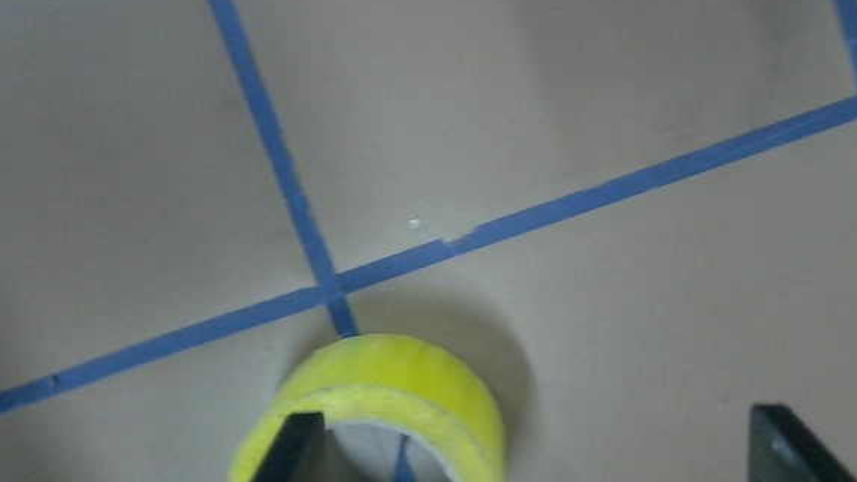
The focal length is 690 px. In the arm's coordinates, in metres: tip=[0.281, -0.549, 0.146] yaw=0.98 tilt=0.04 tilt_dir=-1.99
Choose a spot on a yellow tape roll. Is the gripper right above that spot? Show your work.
Yellow tape roll: at (400, 382)
Where the gripper would land: (524, 271)
Gap right in the image ≈ -0.050 m
Gap up in the image ≈ -0.035 m
Image right, in the arm's axes = (cos(yaw), sin(yaw)) = (cos(0.98), sin(0.98)) = (0.557, 0.830)
Image up, in the arm's axes = (-sin(yaw), cos(yaw)) = (-0.830, 0.557)
Move = gap right * image right + gap up * image up = -0.050 * (0.557, 0.830) + (-0.035) * (-0.830, 0.557) = (0.001, -0.061) m
Target = tip + move = (0.281, -0.549) + (0.001, -0.061) = (0.282, -0.610) m
Distance to move = sqrt(0.001^2 + (-0.061)^2) = 0.061 m
Lined up (within 0.02 m)? 0.061 >= 0.02, so no
